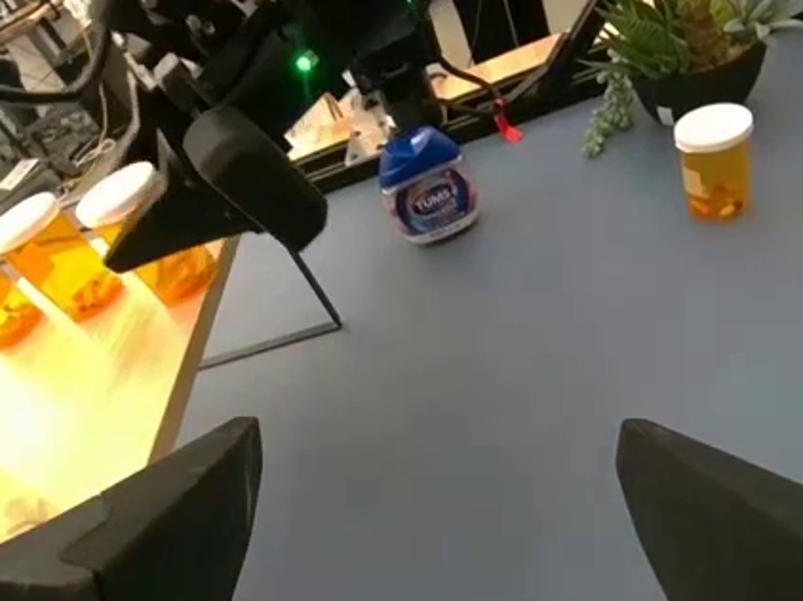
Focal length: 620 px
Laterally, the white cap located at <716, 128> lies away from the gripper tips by 20 centimeters to the right.
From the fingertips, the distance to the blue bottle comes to 41 centimeters.
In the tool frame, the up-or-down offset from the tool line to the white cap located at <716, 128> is 5 centimeters up.
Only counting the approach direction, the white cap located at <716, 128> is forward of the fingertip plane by 32 centimeters.
